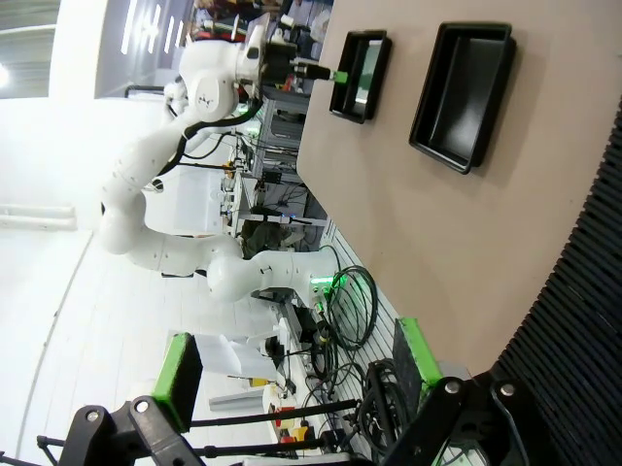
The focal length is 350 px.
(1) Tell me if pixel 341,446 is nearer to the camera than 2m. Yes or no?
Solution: Yes.
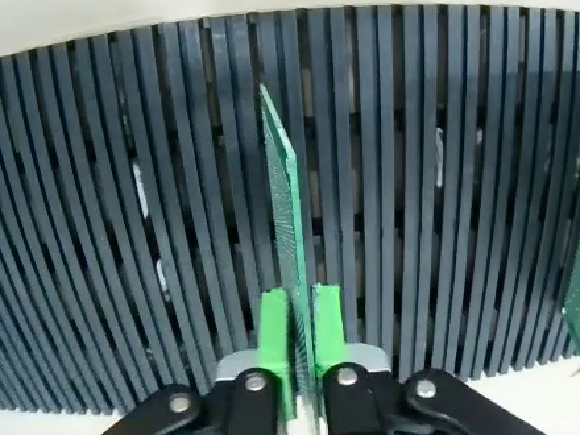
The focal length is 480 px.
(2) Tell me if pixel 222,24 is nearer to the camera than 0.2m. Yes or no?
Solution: Yes.
